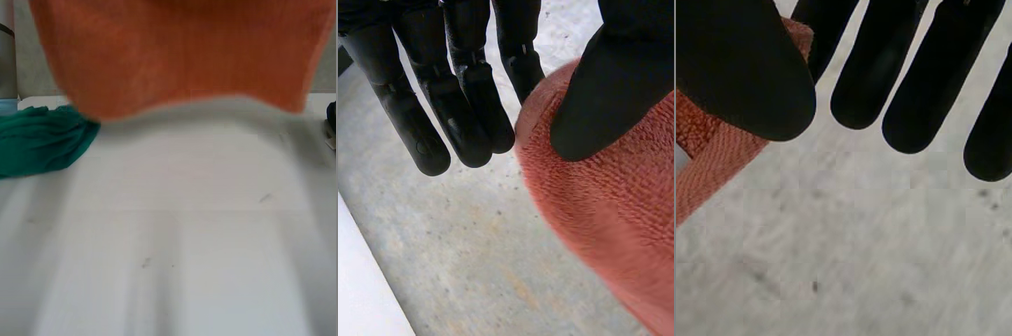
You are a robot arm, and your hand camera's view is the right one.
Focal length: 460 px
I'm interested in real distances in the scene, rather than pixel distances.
What is the direct line distance between pixel (889, 273) and pixel (774, 309)?
=> roughly 14.1 cm
please estimate depth for pixel (954, 172)
=> roughly 62.5 cm
Quick one: depth of pixel (973, 191)?
=> roughly 61.9 cm
Report the depth value at pixel (873, 225).
=> roughly 56.4 cm
depth of pixel (802, 185)
=> roughly 56.3 cm
In this picture, how far from the camera is pixel (774, 309)?
=> roughly 49.5 cm
